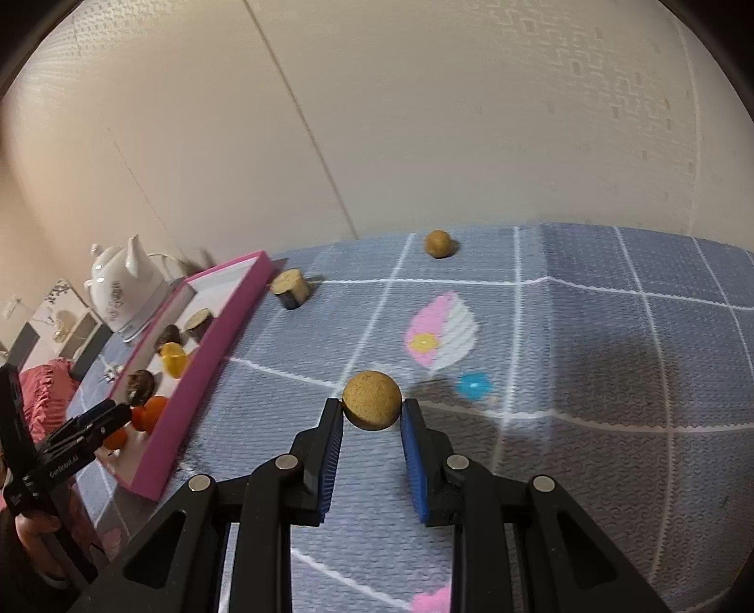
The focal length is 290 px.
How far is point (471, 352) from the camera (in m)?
0.171
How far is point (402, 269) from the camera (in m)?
0.253
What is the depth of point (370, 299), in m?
0.240
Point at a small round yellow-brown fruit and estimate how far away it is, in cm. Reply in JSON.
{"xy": [370, 394], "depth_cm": 11.6}
